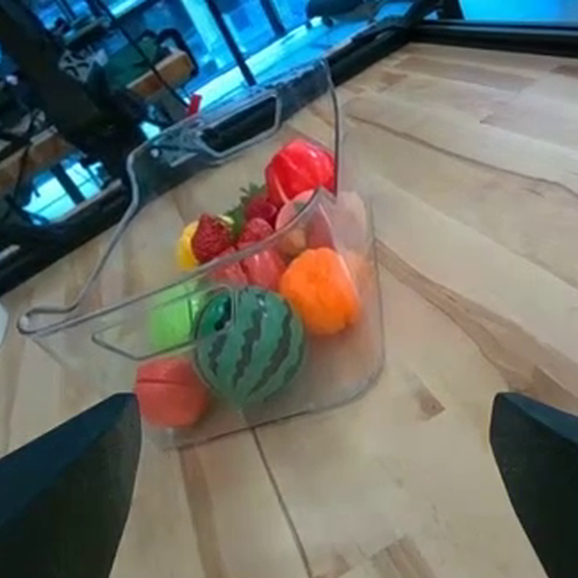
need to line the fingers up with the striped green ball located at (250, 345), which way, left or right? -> left
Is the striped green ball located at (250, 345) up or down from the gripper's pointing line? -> down
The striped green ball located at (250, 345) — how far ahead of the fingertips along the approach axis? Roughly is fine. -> 7 inches
